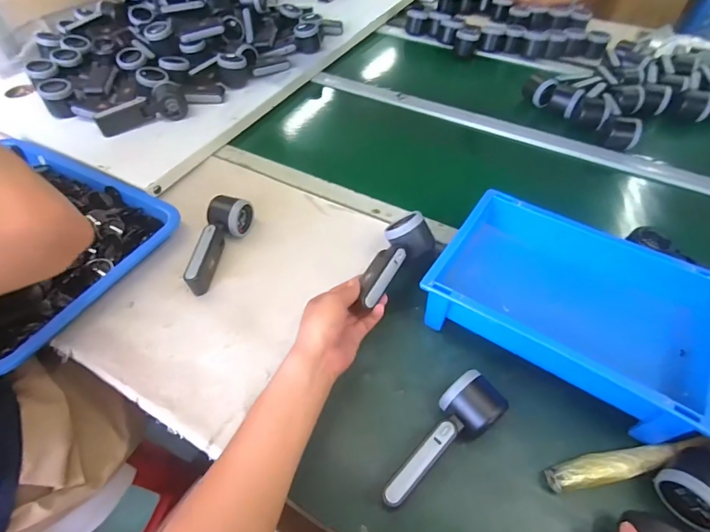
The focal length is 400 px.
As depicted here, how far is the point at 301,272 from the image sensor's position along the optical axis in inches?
23.21

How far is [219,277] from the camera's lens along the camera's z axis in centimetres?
58.9

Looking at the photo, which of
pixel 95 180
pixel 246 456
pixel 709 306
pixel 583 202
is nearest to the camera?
pixel 246 456

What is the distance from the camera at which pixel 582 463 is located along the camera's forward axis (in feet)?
1.345

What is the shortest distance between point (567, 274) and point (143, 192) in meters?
0.670

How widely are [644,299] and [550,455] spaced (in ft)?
0.765

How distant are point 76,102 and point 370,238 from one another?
26.12 inches

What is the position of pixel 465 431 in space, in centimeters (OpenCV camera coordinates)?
(11.9, 17.8, 42.5)

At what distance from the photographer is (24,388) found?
0.547m

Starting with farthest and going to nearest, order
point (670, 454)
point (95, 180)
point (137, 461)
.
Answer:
point (137, 461) → point (95, 180) → point (670, 454)

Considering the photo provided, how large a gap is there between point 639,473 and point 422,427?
0.220 meters

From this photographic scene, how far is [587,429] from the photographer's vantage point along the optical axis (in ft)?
1.525

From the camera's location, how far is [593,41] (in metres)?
1.018

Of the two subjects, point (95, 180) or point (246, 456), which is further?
point (95, 180)

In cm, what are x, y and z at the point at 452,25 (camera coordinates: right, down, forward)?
(25.6, -63.5, 104.4)

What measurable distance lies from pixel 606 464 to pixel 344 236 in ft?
1.400

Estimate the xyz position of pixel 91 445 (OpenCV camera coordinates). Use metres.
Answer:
(-0.399, 0.271, 0.598)

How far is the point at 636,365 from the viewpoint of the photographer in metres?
0.491

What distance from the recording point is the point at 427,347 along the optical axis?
521mm

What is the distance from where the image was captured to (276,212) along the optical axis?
2.213 ft

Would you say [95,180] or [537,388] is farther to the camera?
[95,180]

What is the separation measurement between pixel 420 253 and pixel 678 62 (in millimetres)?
890

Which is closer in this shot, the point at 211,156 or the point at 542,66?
the point at 211,156
